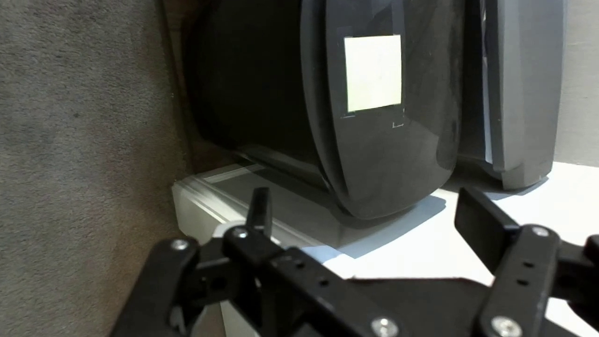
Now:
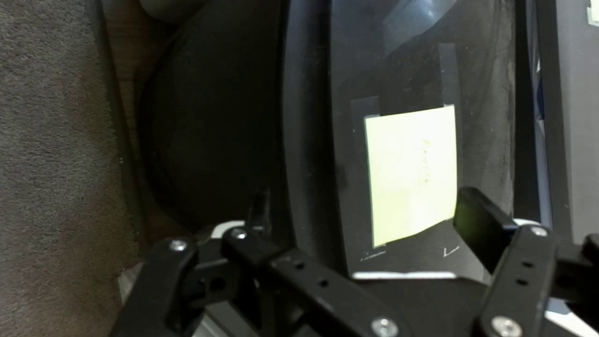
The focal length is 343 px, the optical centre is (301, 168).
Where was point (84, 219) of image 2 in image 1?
[147, 139]
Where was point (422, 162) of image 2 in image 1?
[378, 67]
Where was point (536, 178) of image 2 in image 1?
[481, 101]
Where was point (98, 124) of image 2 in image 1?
[155, 65]
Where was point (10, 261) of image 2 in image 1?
[98, 165]
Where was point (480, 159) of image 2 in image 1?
[420, 72]
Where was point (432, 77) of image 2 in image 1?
[386, 17]
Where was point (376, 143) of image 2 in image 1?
[350, 53]
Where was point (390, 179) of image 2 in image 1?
[358, 74]
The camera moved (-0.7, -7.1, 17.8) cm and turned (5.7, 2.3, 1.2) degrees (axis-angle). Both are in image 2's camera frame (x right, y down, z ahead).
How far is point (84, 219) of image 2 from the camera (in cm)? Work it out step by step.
Match in image 1: (147, 139)
Lens distortion: small
Without the rotation = (147, 139) rotated by (-5.7, -2.3, -1.2) degrees = (130, 176)
Disparity in x = 130 - 84 = 46 px
Pixels from centre = 130 - 301 = -171 px
Depth = (focal length × move right - pixels from centre × move ahead) / disparity = (343 × (-0.7) - (-171) × 17.8) / 46 = (-240.1 - (-3043.8)) / 46 = 2803.7 / 46 = 60.9 cm
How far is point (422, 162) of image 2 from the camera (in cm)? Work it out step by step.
Match in image 1: (378, 67)
Lens distortion: small
Without the rotation = (378, 67) rotated by (-5.7, -2.3, -1.2) degrees = (360, 102)
Disparity in x = 360 - 422 = -62 px
Pixels from centre = 360 - 301 = 59 px
Depth = (focal length × move right - pixels from centre × move ahead) / disparity = (343 × (-0.7) - 59 × 17.8) / (-62) = (-240.1 - 1050.2) / (-62) = -1290.3 / (-62) = 20.8 cm
